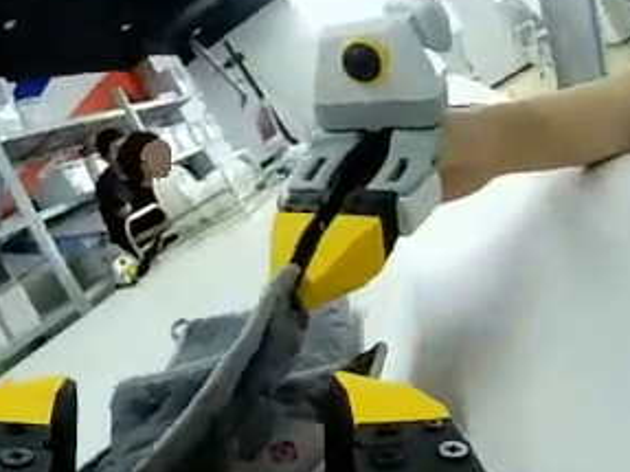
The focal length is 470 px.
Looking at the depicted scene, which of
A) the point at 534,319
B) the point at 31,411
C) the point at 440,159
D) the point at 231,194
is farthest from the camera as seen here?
the point at 231,194

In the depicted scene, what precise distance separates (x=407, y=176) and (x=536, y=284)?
104 millimetres

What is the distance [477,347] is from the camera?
0.764ft

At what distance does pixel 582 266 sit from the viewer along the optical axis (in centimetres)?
23.2

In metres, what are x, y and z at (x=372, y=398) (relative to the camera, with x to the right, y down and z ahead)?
(0.015, 0.039, 0.107)

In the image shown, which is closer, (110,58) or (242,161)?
(242,161)

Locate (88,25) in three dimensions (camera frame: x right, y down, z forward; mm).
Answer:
(-2023, -1943, 3586)

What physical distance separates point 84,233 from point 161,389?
3616 millimetres

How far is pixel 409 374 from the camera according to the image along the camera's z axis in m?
0.247

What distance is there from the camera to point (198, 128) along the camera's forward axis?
5001 mm

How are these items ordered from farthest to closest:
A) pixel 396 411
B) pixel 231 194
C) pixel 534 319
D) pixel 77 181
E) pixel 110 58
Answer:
pixel 110 58 > pixel 77 181 > pixel 231 194 > pixel 534 319 > pixel 396 411

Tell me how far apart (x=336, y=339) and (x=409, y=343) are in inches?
1.99

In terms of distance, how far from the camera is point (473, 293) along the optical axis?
28.5 centimetres

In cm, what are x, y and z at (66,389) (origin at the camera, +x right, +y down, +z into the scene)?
(-5.7, 3.9, 9.6)

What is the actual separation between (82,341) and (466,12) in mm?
5496

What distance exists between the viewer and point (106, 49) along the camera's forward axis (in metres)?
4.247

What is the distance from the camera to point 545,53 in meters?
4.296

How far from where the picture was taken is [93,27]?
12.014 feet

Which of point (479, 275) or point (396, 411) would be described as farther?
point (479, 275)

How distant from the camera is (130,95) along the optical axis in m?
4.851

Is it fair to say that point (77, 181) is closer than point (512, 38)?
Yes

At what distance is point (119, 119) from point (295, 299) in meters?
4.052

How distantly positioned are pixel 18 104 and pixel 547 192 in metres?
3.329
